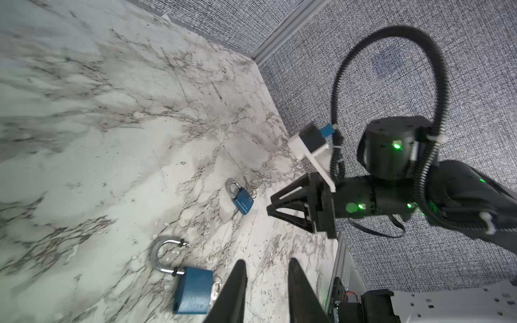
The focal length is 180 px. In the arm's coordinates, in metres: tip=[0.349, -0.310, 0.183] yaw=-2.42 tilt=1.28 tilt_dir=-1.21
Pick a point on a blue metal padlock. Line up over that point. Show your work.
Blue metal padlock: at (196, 279)
Going straight down, the gripper lands at: (132, 292)
Offset right in the picture: about 0.061 m
Offset up in the picture: about 0.015 m
Picture right, in the arm's axes = (cos(yaw), sin(yaw)) = (cos(-2.42), sin(-2.42)) = (-0.751, -0.661)
Picture up, in the arm's axes = (-sin(yaw), cos(yaw)) = (0.661, -0.751)
Move = offset right * picture right + offset up * picture up = 0.061 * (-0.751, -0.661) + 0.015 * (0.661, -0.751) = (-0.036, -0.052) m
Target = tip + move = (0.349, -0.310) + (-0.036, -0.052) = (0.313, -0.362) m
Length of the move = sqrt((-0.036)^2 + (-0.052)^2) = 0.063 m
Lined up to begin with (within 0.02 m)? 0.063 >= 0.02, so no
